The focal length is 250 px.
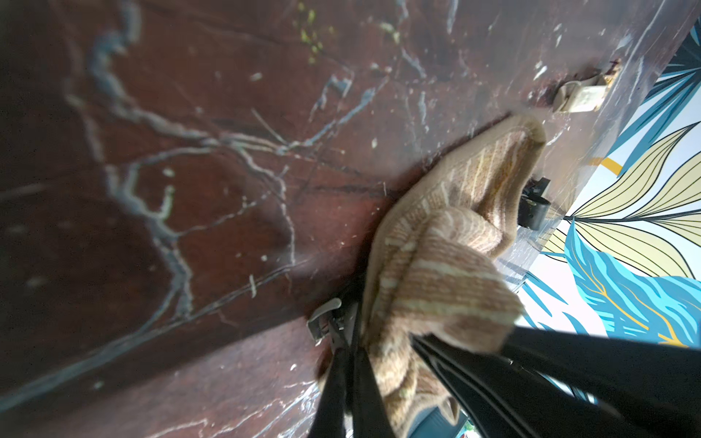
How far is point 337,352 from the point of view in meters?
0.091

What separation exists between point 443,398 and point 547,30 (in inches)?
6.60

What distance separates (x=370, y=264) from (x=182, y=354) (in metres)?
0.069

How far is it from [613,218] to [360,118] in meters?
0.690

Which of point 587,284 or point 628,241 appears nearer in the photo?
point 628,241

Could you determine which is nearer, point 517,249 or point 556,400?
point 556,400

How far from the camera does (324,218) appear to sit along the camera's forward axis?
83 mm

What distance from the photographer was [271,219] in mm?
71

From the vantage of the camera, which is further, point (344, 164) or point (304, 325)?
point (304, 325)

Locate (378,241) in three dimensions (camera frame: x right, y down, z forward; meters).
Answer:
(0.012, 0.009, 0.102)

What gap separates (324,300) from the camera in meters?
0.107

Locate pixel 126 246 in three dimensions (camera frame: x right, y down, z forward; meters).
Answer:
(-0.047, 0.006, 0.052)

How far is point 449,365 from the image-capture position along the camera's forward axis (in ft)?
0.287

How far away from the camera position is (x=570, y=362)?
68mm

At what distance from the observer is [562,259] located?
573mm

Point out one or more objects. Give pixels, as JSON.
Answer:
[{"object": "tan striped cloth", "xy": [435, 242]}]

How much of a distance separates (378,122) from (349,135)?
1.2 centimetres

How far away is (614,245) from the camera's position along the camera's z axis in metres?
0.506
